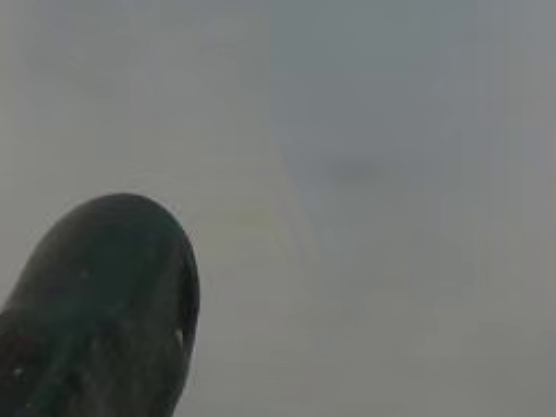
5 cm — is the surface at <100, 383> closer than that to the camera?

Nope.

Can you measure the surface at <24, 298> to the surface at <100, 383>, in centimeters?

Estimated: 1.3 cm.

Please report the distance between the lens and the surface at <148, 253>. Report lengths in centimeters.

9.3 cm.

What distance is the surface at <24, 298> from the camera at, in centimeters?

Estimated at 8.3 cm.

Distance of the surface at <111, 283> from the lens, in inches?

The depth is 3.3 in.

